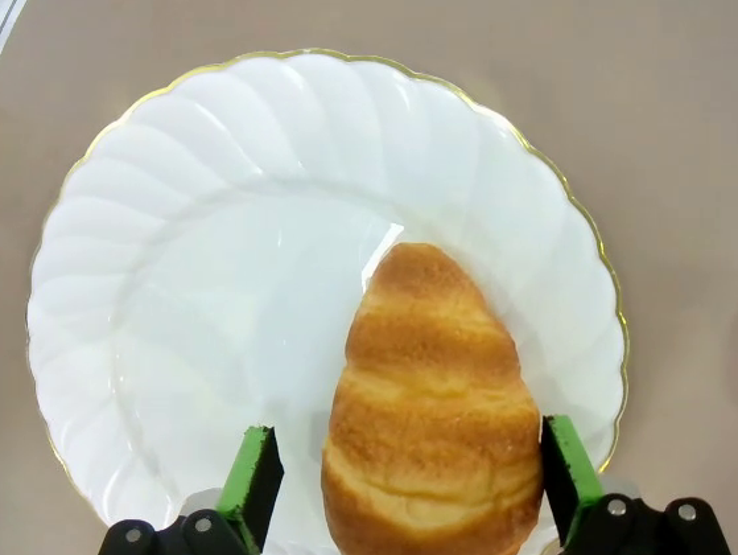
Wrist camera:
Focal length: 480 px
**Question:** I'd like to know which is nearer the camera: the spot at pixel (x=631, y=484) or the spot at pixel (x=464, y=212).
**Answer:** The spot at pixel (x=631, y=484)

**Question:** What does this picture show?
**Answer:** A golden-brown bread roll sits on a white plate with a gold rim, with a gripper's two fingers reaching in from the bottom edge.

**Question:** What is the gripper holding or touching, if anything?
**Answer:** Its right finger seems to touch the bread; it isn't gripping it.

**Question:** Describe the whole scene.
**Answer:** A white plate with a fluted, gold-trimmed rim rests on a plain brownish surface. A golden-brown, ridged piece of bread lies on the right side of the plate and runs off the bottom of the view. Two black gripper fingers with green sides come in from the bottom, one on each side of the bread.

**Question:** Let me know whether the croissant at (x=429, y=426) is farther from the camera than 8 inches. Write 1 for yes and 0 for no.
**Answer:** 0

